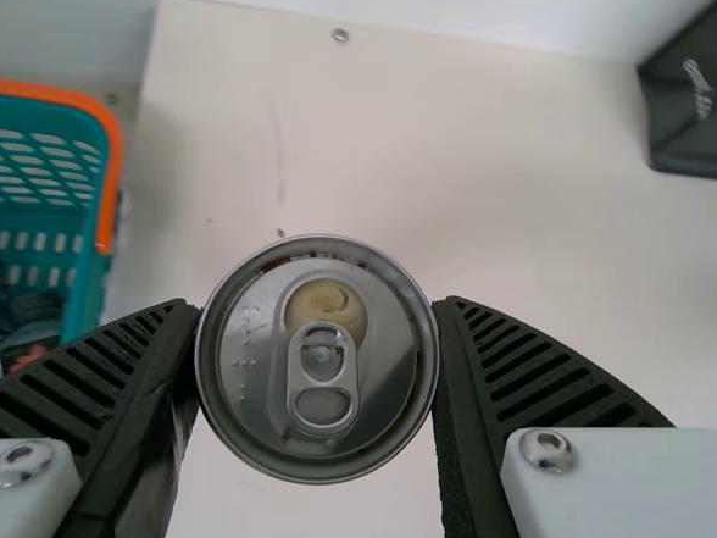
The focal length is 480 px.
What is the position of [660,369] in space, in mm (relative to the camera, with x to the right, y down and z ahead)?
(264, 87, 417)

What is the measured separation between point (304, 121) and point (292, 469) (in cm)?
36.9

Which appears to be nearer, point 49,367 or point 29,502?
point 29,502

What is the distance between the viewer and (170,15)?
0.430 metres

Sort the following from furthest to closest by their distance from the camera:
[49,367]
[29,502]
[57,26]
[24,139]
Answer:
[57,26], [24,139], [49,367], [29,502]

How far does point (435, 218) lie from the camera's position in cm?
42.0

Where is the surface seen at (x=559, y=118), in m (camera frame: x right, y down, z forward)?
(0.198, -0.148, 0.471)

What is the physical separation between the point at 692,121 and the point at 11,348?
0.639m

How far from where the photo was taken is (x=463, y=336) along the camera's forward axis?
106 mm

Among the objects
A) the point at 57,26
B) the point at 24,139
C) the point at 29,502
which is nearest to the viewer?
the point at 29,502

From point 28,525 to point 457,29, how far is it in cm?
50.8

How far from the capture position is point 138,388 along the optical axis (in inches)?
3.51

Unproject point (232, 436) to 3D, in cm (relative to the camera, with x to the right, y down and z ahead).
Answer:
(-2.7, 3.6, 10.2)

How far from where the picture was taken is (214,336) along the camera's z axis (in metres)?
0.108

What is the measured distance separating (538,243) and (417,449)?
0.209 metres

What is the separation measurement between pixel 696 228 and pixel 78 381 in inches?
21.18

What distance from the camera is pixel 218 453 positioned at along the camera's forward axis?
1.120 ft

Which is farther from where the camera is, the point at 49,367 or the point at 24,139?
the point at 24,139

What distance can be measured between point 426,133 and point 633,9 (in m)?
0.224

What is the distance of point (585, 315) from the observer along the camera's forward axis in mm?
419

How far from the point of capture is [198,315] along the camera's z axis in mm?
115

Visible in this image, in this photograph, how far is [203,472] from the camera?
336 millimetres

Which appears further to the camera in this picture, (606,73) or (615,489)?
(606,73)
